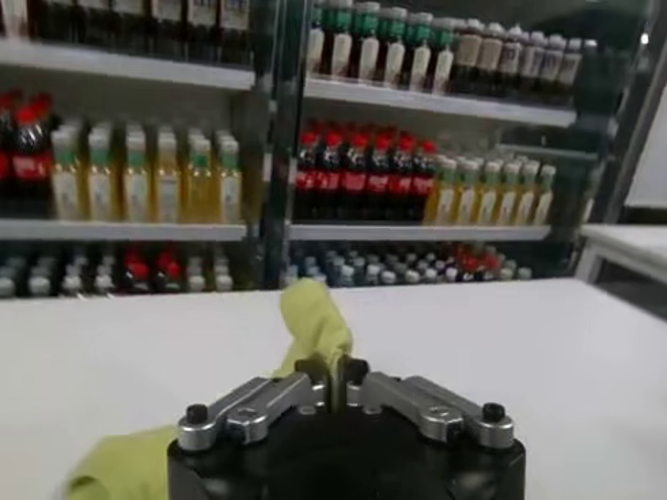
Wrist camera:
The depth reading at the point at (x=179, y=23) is 0.951 metres.
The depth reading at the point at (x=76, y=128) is 0.963 metres.
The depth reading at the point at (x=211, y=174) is 1.059 metres.
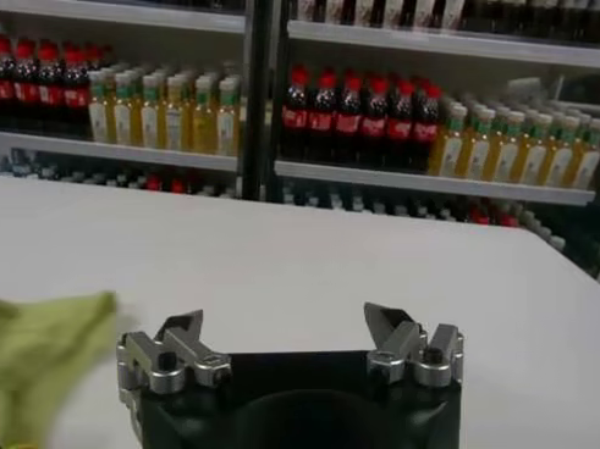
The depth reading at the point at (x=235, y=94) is 1.096 metres.
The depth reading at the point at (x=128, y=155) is 1.113 metres.
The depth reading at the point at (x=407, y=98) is 1.085 metres.
